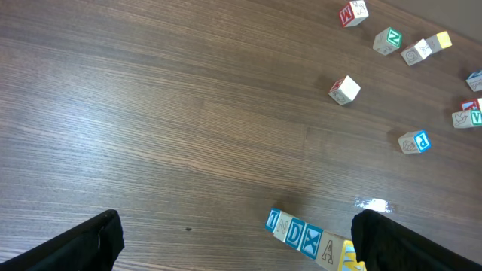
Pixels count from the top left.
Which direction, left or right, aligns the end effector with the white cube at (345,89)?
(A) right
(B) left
A

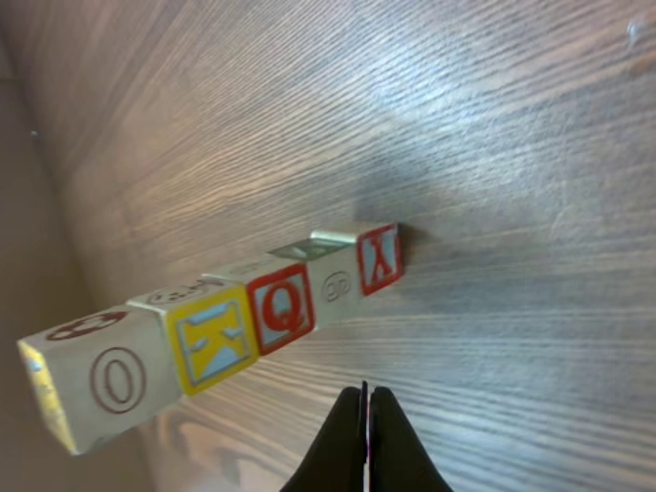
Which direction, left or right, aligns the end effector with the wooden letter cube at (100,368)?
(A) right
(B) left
B

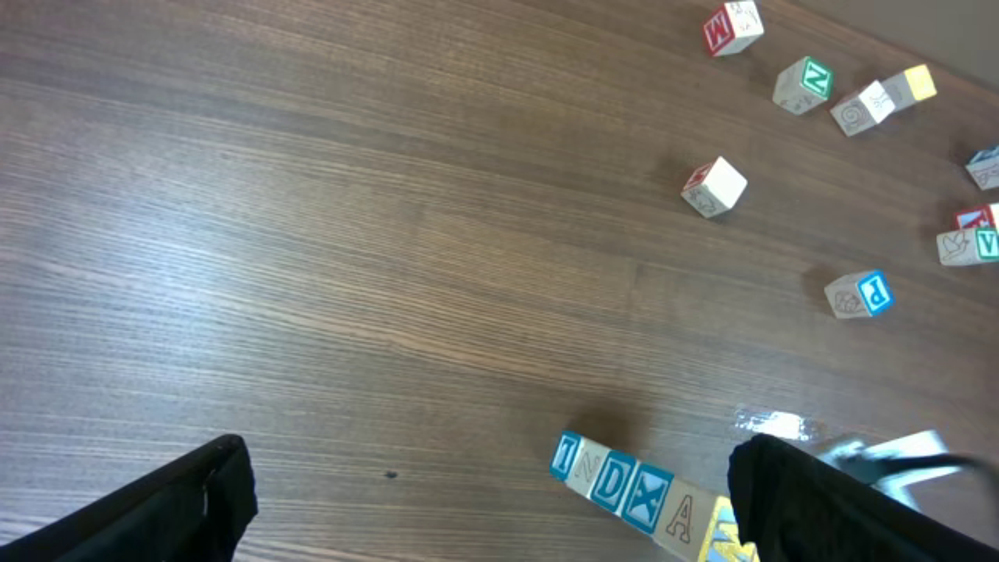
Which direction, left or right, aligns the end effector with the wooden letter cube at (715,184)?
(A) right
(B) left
A

